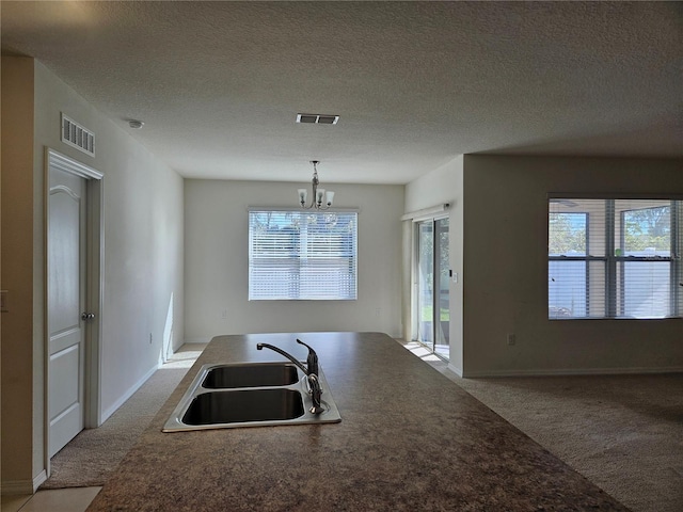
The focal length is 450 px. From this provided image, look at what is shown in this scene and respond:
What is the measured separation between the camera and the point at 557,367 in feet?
16.2

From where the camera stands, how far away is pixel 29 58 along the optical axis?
2.42m

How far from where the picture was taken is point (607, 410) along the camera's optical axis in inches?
151

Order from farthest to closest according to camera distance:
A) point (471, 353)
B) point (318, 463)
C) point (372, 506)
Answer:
point (471, 353), point (318, 463), point (372, 506)

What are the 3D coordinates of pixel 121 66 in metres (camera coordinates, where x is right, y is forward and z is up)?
(-1.23, 2.52, 1.05)

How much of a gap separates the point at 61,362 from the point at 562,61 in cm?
356

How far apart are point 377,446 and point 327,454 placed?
0.48 ft

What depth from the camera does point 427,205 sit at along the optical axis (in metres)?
5.94

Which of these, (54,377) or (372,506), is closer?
(372,506)

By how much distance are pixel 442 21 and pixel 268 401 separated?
70.0 inches

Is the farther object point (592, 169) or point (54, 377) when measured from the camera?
point (592, 169)

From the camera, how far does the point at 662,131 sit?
153 inches

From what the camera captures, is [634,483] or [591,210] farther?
[591,210]

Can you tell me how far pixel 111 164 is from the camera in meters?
3.64

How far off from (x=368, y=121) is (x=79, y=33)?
2.03 m

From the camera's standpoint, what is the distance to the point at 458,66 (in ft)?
8.22

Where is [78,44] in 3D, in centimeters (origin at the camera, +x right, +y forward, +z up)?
(-130, 224, 105)

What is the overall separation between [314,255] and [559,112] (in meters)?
4.13

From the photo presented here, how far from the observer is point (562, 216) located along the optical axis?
5020 millimetres

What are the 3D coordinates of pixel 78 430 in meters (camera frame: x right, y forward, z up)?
(-1.89, 3.25, -1.25)

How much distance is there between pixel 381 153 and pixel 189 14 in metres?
2.98

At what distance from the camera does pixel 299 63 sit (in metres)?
2.46

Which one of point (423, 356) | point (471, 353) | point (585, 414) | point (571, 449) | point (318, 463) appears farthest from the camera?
point (423, 356)
